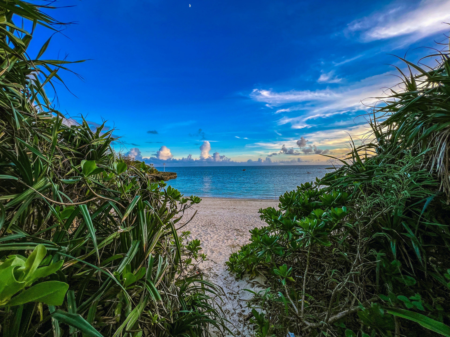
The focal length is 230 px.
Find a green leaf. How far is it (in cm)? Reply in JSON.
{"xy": [42, 294], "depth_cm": 47.8}
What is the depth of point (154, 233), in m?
0.585
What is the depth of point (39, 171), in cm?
54.3
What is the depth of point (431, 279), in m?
0.584
